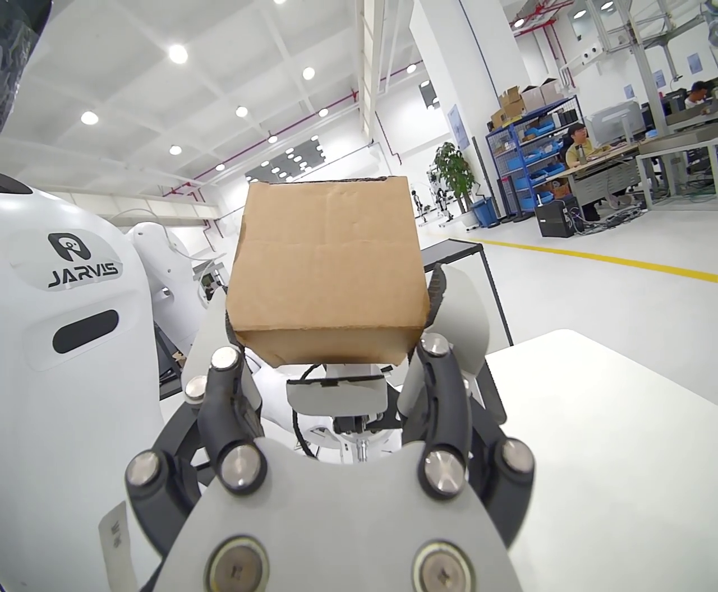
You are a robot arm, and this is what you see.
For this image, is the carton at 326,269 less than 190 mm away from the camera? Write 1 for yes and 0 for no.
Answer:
1
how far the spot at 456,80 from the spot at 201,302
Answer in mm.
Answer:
5203
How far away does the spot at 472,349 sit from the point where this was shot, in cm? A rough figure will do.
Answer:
9
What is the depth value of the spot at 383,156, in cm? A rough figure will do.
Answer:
683
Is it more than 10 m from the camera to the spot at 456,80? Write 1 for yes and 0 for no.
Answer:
0
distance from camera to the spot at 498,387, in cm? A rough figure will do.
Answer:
60
